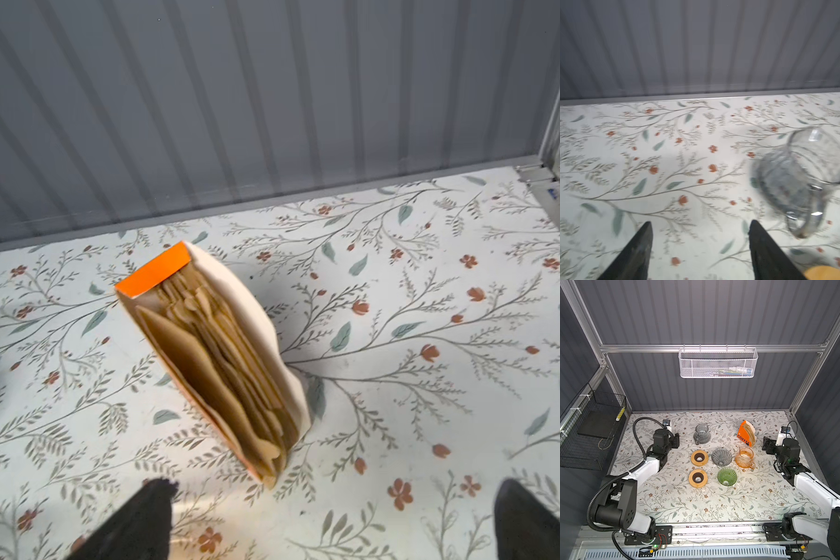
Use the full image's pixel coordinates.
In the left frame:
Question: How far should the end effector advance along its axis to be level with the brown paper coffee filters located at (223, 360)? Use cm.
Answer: 13.4 cm

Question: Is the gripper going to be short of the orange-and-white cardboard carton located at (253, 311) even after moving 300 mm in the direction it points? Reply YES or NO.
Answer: NO

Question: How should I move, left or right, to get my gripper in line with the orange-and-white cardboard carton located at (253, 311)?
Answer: Left

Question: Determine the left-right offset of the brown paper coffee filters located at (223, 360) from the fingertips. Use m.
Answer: Left 0.068 m

